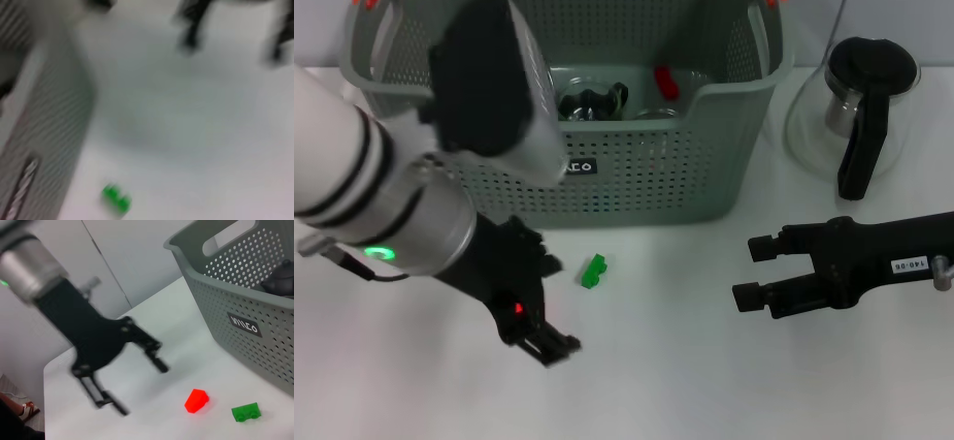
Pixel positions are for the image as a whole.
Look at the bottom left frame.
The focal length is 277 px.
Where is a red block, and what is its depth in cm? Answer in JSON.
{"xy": [197, 400], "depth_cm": 39.0}
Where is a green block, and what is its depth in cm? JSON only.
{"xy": [246, 412], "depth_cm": 34.2}
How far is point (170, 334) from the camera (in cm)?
58.2
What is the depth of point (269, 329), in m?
0.29
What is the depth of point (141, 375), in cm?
51.9
